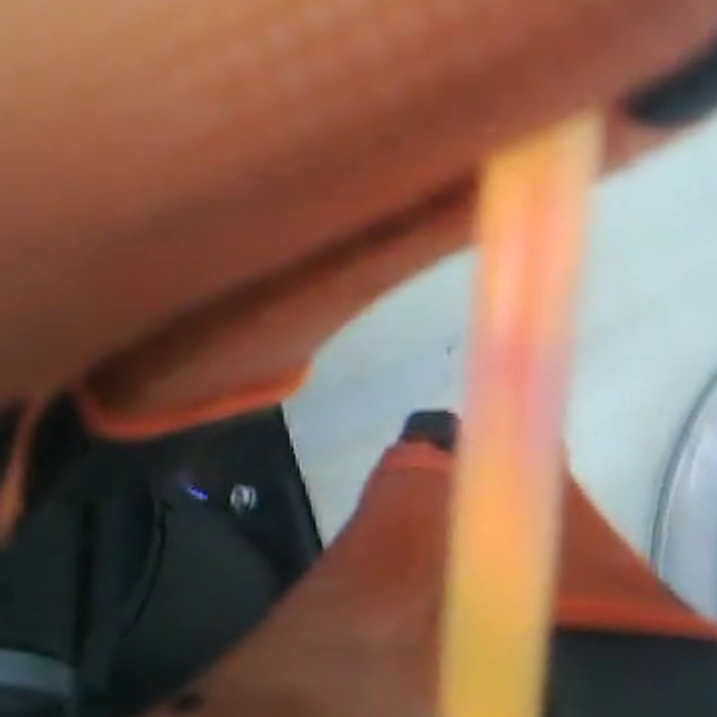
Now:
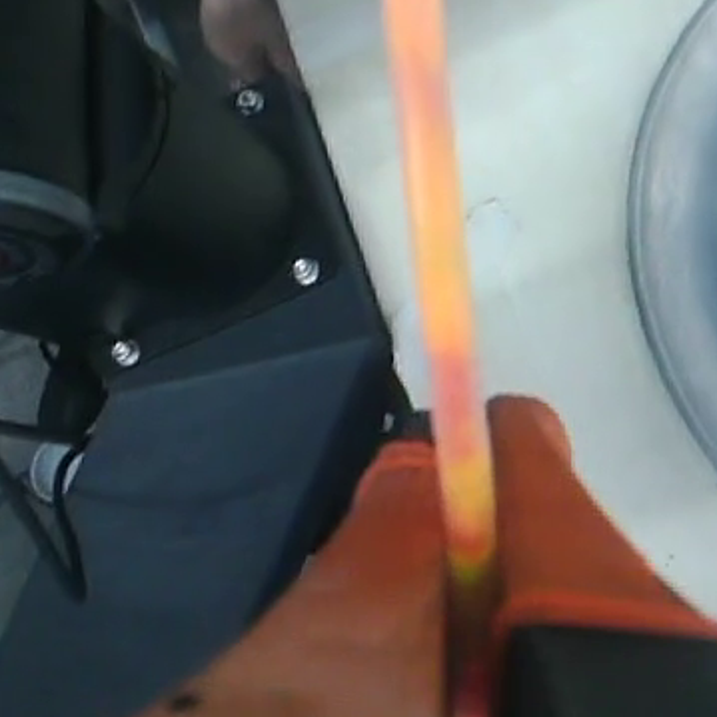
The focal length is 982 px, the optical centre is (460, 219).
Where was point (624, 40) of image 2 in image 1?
[628, 421]
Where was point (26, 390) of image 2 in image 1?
out of view
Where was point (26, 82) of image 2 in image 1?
[21, 534]
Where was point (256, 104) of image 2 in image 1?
[250, 501]
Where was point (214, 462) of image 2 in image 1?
out of view
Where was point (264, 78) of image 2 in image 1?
[260, 467]
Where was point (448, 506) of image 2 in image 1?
moved
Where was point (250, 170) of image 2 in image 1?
[244, 584]
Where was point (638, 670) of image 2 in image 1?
on the gripper
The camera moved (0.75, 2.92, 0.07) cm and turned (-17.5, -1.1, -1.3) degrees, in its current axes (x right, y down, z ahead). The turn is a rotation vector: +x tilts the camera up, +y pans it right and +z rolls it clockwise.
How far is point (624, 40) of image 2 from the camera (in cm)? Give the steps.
In image 1: (628, 421)
Lens distortion: small
Without the rotation = (628, 421) rotated by (17.5, 1.1, 1.3) degrees = (644, 122)
Disparity in y = 122 - 40 = 82 px
Pixels from centre = 122 - 219 = -97 px
Depth = (focal length * move down - pixels from centre * move ahead) / disparity = (982 * 2.92 - (-97) * 0.07) / 82 = (2867.44 - (-6.79)) / 82 = 2874.23 / 82 = 35.1 cm
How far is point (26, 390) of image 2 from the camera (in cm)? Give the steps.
In image 1: out of view, so can't triangulate
Depth by eye: about 131.8 cm
